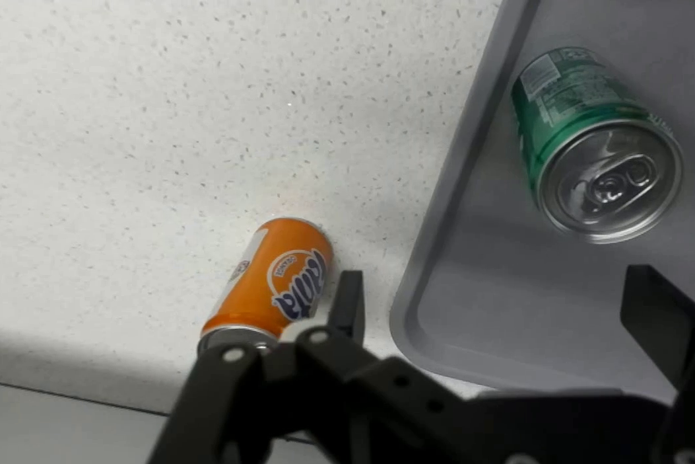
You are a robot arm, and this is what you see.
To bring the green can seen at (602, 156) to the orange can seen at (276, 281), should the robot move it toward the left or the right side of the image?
left
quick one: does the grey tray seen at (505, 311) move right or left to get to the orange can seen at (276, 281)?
left
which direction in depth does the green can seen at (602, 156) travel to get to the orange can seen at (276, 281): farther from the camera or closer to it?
farther
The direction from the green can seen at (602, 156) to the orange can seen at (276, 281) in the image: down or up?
down
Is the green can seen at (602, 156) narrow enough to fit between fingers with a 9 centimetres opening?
yes
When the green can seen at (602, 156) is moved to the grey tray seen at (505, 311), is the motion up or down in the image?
down
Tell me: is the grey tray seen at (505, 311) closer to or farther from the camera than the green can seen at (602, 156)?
farther
